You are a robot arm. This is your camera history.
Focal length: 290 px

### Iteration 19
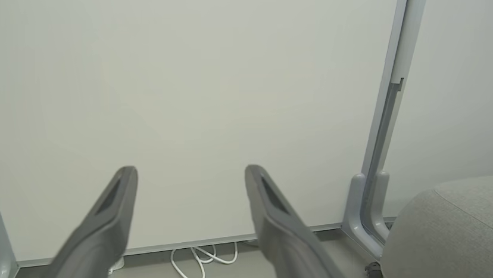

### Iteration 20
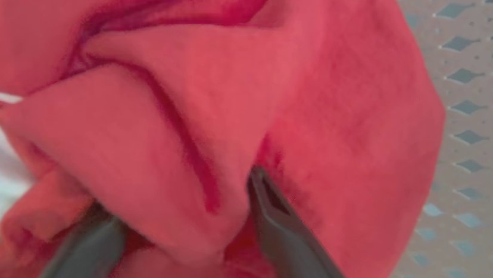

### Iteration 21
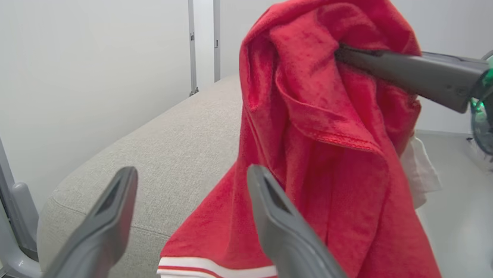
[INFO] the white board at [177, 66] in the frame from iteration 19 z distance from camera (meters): 0.63
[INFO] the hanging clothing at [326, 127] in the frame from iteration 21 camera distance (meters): 0.18
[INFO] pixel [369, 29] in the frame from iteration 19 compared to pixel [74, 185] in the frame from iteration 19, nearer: pixel [74, 185] in the frame from iteration 19
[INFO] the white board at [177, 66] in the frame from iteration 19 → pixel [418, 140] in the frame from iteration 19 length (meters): 0.72
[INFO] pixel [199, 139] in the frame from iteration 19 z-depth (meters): 0.70
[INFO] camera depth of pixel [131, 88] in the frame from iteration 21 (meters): 1.03
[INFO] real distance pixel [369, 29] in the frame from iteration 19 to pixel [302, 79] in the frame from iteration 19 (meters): 0.19
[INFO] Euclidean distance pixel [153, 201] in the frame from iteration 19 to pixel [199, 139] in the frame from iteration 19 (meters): 0.20
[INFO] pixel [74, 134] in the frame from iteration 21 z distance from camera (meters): 0.77
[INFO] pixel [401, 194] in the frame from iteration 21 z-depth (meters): 0.19
